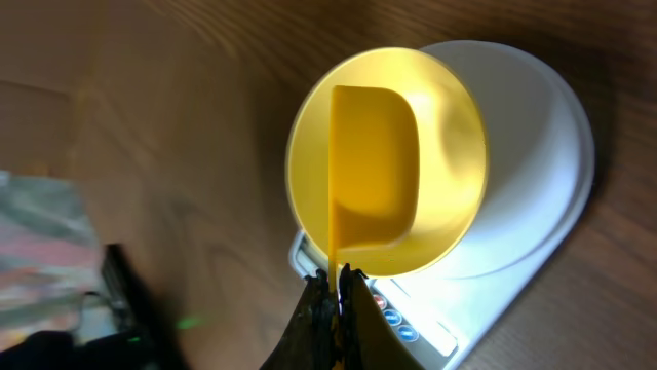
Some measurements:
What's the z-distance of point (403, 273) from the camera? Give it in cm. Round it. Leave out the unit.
16

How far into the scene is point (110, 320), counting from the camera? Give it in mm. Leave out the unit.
503

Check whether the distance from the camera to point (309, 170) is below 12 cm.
no

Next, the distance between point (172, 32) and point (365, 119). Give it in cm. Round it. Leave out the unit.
50

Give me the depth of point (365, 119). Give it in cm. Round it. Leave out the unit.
10

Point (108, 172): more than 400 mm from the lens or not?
yes

